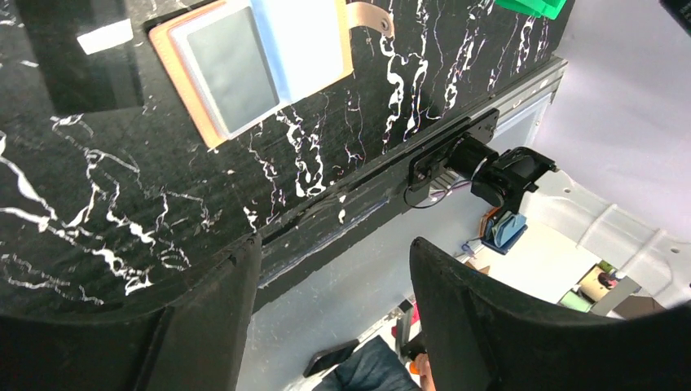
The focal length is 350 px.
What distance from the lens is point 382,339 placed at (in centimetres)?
114.4

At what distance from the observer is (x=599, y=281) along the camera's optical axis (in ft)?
8.465

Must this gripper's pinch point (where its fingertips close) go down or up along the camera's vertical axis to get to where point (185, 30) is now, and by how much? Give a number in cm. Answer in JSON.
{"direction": "up", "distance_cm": 13.2}

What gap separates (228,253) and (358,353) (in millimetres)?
1186

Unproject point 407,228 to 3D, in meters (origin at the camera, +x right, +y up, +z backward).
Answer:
(0.127, -0.055, -0.662)

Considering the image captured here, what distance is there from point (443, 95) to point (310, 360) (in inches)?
23.50

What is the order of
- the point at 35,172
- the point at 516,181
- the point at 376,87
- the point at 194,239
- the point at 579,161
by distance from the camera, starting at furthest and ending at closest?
1. the point at 579,161
2. the point at 516,181
3. the point at 376,87
4. the point at 194,239
5. the point at 35,172

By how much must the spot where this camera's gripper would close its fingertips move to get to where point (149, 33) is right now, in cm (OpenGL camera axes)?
(-12.2, 12.6, -7.9)

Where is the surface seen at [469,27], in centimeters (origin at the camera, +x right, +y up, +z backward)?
(16.1, 21.2, -43.0)

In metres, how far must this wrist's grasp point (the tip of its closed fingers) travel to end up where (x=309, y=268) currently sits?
0.394

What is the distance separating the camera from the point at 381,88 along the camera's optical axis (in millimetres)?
400

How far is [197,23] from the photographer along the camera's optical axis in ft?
0.786

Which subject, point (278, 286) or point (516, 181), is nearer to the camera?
point (516, 181)

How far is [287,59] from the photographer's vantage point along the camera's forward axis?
0.964 ft

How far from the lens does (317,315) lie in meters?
0.644

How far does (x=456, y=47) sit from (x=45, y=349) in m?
0.484

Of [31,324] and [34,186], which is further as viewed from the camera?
[34,186]

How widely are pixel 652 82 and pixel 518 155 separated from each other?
28.3 cm

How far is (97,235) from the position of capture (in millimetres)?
295

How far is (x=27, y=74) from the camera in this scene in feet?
0.683

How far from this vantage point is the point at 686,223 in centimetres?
62.4

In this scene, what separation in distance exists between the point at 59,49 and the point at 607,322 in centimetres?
28.3

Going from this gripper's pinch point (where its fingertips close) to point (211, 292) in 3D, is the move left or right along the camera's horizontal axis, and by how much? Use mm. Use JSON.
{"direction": "left", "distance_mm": 32}

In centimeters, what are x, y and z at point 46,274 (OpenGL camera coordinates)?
(-24.3, -6.3, -28.9)

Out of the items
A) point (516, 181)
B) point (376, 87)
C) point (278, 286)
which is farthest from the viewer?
point (278, 286)

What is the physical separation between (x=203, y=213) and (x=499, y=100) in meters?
0.507
